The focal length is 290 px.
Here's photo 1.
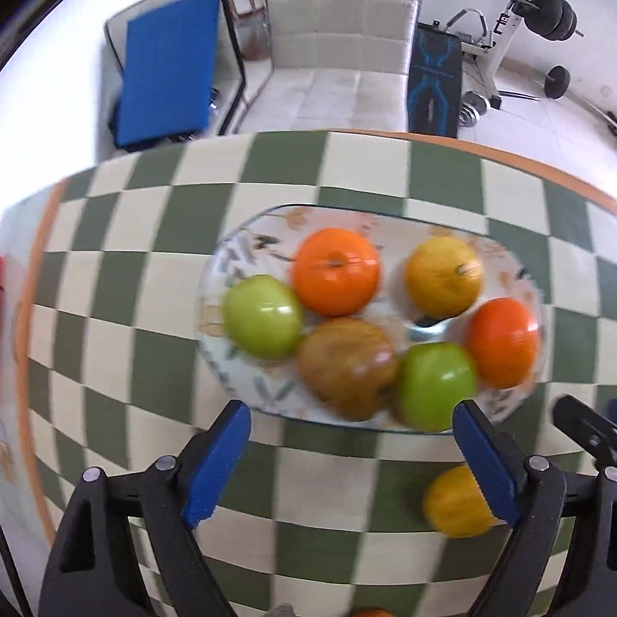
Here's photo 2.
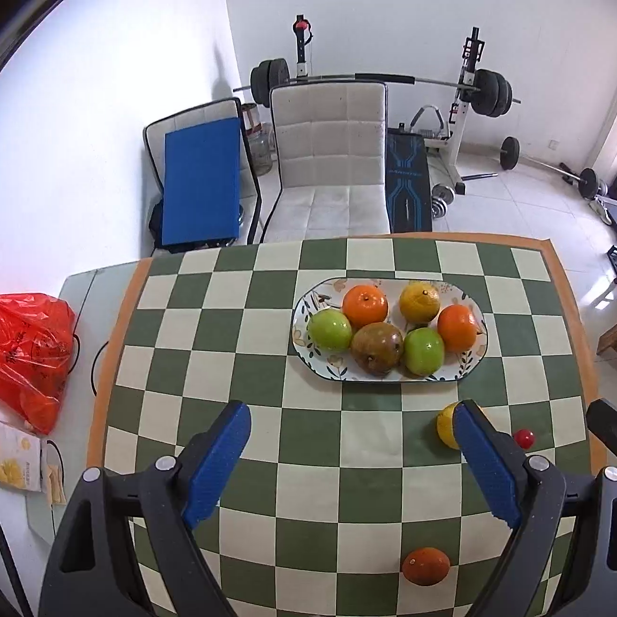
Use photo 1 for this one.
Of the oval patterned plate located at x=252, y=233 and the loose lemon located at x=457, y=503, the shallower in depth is the loose lemon.
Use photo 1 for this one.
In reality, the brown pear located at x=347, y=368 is 6.1 centimeters wide.
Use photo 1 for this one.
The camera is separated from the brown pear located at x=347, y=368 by 15.5 centimeters.
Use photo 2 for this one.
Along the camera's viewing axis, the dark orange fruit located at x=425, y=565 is 23.1 centimeters out.
